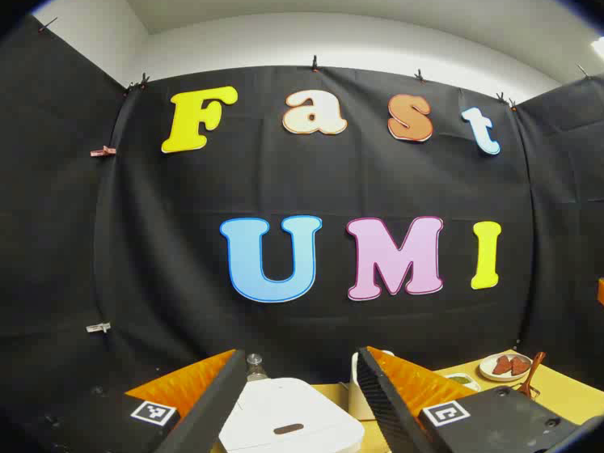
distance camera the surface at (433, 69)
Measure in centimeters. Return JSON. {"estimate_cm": 90.4}
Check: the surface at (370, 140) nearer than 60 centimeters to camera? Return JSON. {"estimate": false}
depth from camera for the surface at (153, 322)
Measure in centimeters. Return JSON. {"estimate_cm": 78.3}
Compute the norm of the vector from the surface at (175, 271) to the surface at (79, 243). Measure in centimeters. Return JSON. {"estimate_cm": 39.0}
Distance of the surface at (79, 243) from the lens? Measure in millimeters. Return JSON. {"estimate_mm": 656}
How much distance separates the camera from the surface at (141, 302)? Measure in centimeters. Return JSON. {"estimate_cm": 78.2}
